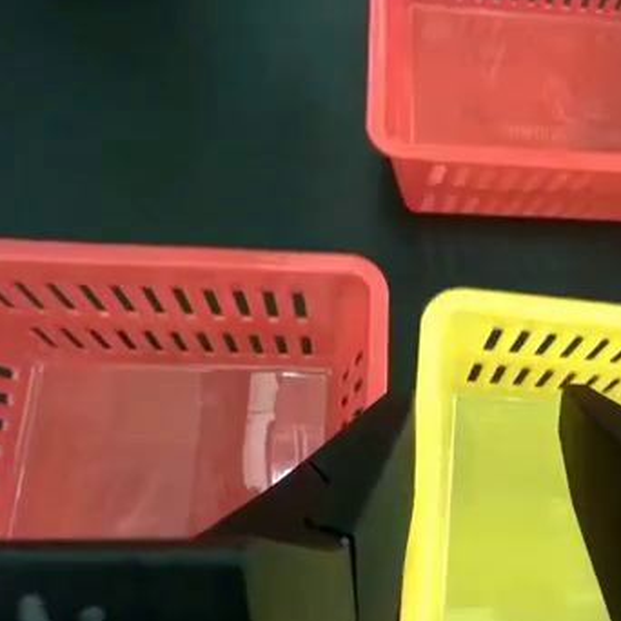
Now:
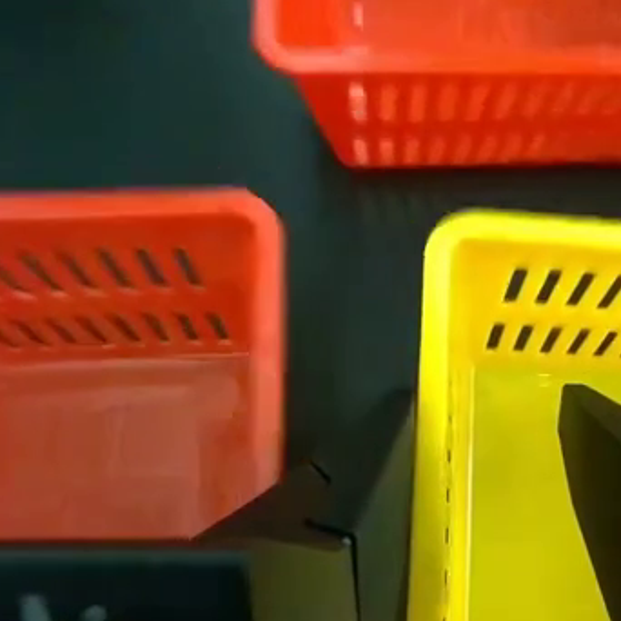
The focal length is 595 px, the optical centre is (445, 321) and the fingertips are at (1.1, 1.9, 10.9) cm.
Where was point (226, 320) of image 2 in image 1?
[316, 342]
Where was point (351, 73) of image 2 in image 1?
[438, 161]
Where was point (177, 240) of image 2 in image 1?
[295, 286]
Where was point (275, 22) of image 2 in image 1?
[381, 120]
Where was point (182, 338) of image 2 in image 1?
[279, 353]
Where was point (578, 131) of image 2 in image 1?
[609, 202]
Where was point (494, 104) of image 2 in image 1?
[546, 183]
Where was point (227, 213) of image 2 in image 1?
[345, 272]
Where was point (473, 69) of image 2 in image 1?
[534, 164]
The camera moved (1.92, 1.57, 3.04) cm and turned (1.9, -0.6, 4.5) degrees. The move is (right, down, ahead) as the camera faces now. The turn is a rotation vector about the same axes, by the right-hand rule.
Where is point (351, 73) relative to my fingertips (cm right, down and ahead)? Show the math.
In image 1: (438, 161)
Lens distortion: small
Without the rotation = (438, 161) rotated by (-1.9, 0.6, -4.5) degrees = (433, 183)
Disparity in y = 183 - 73 = 110 px
Pixels from centre = 183 - 321 = -138 px
Depth = (focal length * move down - pixels from centre * move ahead) / disparity = (595 * 1.57 - (-138) * 3.04) / 110 = (934.15 - (-419.52)) / 110 = 1353.67 / 110 = 12.3 cm
Right of the camera = (x - centre x) * depth / focal length = (351 - 445) * 12.3 / 595 = -1.9 cm
Down from the camera = (y - centre y) * depth / focal length = (73 - 321) * 12.3 / 595 = -5.1 cm
From the fingertips = (right, down, depth) - fingertips = (-1.9, -5.1, 12.3) - (1.1, 1.9, 10.9) = (-3.0, -7.0, 1.4) cm
Between the fingers? no
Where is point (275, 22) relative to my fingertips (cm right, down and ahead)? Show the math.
In image 1: (381, 120)
Lens distortion: small
Without the rotation = (381, 120) rotated by (-1.9, 0.6, -4.5) degrees = (373, 147)
Disparity in y = 147 - 22 = 125 px
Pixels from centre = 147 - 321 = -174 px
Depth = (focal length * move down - pixels from centre * move ahead) / disparity = (595 * 1.57 - (-174) * 3.04) / 125 = (934.15 - (-528.96)) / 125 = 1463.11 / 125 = 11.7 cm
Right of the camera = (x - centre x) * depth / focal length = (275 - 445) * 11.7 / 595 = -3.3 cm
Down from the camera = (y - centre y) * depth / focal length = (22 - 321) * 11.7 / 595 = -5.9 cm
From the fingertips = (right, down, depth) - fingertips = (-3.3, -5.9, 11.7) - (1.1, 1.9, 10.9) = (-4.4, -7.8, 0.8) cm
Between the fingers? no
